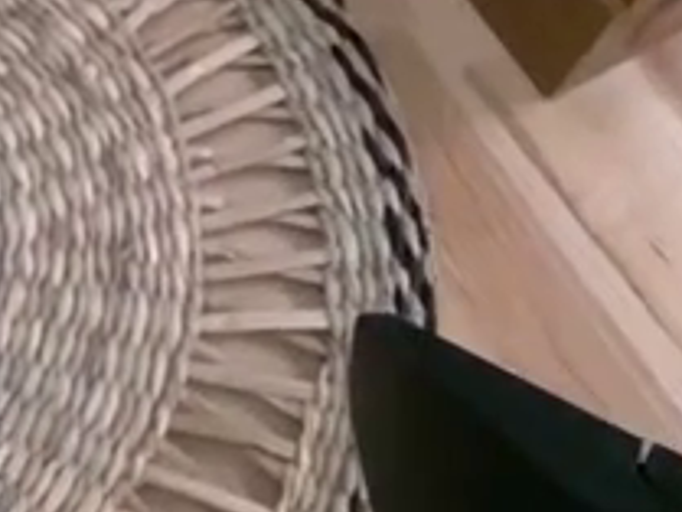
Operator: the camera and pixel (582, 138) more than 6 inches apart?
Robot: yes
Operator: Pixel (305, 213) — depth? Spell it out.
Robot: twelve inches
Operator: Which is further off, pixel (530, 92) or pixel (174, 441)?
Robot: pixel (530, 92)
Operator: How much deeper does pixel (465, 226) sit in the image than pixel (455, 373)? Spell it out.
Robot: eight inches
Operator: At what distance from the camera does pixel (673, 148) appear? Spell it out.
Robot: thirteen inches
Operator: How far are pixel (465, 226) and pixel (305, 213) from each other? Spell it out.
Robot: two inches
